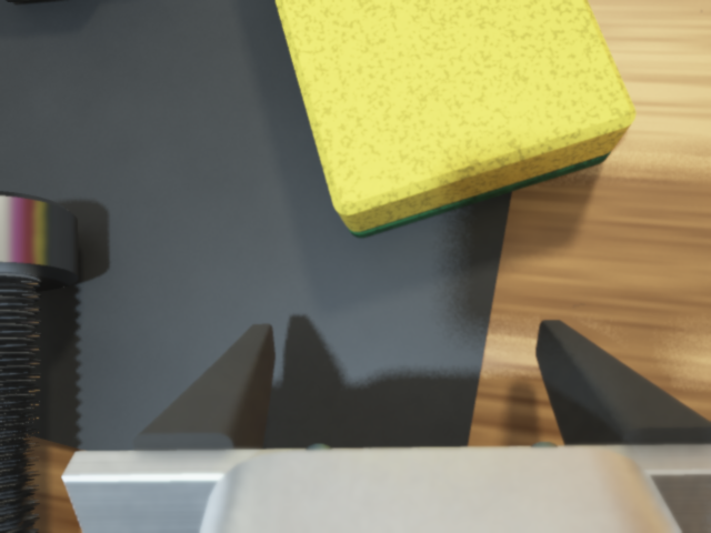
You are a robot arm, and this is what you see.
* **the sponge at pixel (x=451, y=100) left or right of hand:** Right.
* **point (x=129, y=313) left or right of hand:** Left.
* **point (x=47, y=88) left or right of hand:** Left.
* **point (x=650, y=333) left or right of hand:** Right.
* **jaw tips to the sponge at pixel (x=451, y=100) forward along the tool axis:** 2.7 cm.
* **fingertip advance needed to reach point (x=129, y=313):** 2.7 cm.
